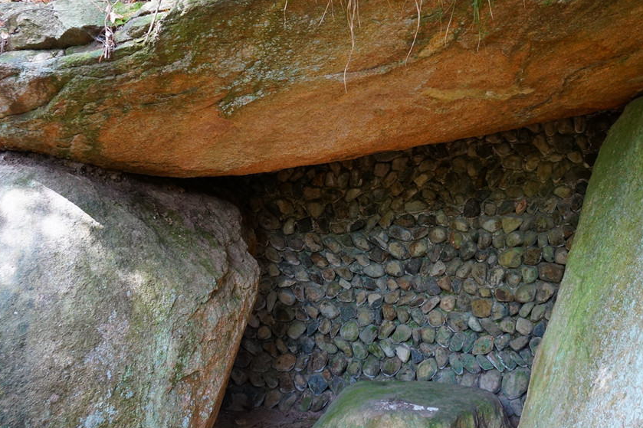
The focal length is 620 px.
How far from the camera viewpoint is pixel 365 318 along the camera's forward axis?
4152 millimetres

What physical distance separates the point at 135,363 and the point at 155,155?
3.48 ft

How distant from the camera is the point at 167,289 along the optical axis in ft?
10.3

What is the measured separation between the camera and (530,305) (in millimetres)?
3686

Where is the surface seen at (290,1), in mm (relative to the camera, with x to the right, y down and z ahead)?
(-130, -914, 2664)

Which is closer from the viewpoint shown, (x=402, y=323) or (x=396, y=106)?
(x=396, y=106)

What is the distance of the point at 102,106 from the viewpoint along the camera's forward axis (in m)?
3.01

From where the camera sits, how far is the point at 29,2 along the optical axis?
10.4ft

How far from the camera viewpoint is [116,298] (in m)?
3.02

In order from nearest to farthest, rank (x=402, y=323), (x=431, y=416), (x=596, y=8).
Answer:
(x=596, y=8) → (x=431, y=416) → (x=402, y=323)

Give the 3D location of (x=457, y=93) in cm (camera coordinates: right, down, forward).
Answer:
(68, -61, 302)

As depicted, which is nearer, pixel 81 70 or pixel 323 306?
pixel 81 70

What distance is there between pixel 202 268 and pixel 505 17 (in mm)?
1980

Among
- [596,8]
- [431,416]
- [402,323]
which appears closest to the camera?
[596,8]

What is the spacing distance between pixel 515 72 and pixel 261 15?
1224 mm

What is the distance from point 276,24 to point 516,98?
1272mm

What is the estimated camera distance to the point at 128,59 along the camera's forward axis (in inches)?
112

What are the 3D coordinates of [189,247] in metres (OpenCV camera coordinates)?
(-0.71, 0.18, 3.43)

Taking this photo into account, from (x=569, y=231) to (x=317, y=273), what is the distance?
1.70 meters

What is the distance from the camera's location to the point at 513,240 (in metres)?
3.74

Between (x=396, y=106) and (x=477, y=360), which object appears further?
(x=477, y=360)

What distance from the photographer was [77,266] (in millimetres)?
3009

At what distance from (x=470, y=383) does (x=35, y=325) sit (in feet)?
8.06
